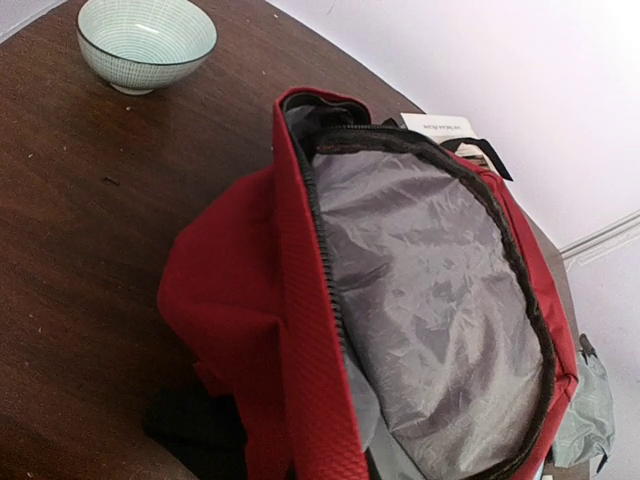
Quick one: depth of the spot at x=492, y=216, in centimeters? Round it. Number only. 21
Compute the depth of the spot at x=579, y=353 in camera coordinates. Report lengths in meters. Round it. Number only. 0.40
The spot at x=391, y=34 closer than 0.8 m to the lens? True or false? True
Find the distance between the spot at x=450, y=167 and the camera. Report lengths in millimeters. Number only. 179
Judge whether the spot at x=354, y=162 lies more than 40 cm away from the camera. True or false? False
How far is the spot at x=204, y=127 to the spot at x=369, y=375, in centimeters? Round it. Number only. 23
